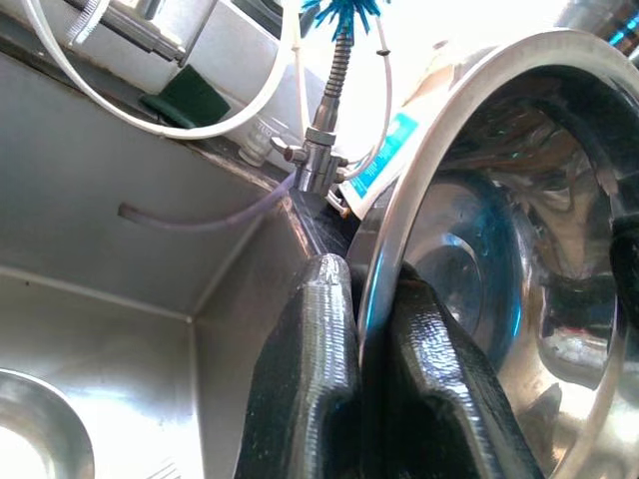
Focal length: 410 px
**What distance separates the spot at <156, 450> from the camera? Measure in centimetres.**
Somewhere near 36.9 centimetres.

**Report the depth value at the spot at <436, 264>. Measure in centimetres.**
It's 14.1 centimetres away.

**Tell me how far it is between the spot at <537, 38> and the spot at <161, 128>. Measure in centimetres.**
About 36.4 centimetres, straight-line.

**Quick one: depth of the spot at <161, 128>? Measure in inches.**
It's roughly 15.1 inches from the lens.

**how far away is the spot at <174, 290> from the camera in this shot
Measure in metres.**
Around 0.502 metres.

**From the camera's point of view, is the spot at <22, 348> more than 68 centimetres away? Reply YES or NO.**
NO

